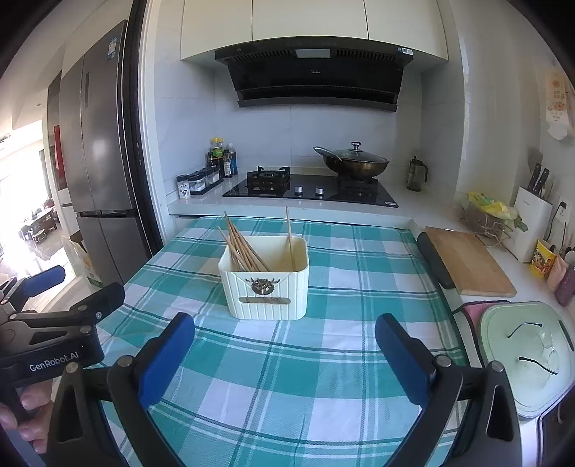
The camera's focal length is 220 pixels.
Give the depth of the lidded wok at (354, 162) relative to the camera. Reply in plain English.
It's 83.1 centimetres away.
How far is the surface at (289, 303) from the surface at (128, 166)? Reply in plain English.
Straight line: 93.8 centimetres.
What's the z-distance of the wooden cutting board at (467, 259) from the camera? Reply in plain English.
It's 44.3 centimetres away.
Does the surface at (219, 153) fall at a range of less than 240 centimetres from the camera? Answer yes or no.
yes
